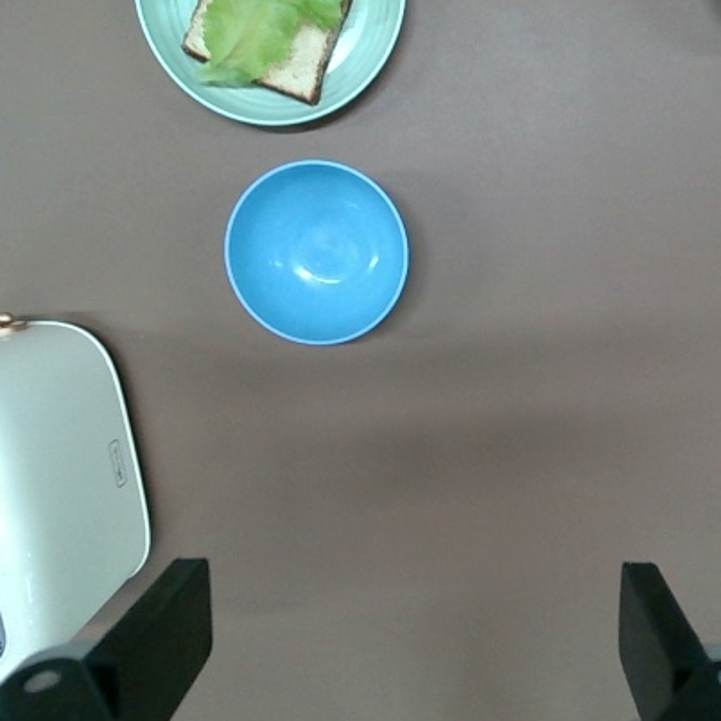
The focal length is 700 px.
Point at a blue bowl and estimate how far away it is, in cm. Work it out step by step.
Pixel: (316, 235)
Edges: (317, 160), (317, 343)
Span in pixels = 343 − 160 = 183 px
True span ≈ 13.6 cm
Distance = focal length × true span / span in pixels = 700 × 13.6 / 183 = 52.0 cm
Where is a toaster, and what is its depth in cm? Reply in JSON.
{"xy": [13, 476], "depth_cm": 43.4}
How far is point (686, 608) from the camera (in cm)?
61.1
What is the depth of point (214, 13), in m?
0.493
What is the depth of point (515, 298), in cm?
56.6
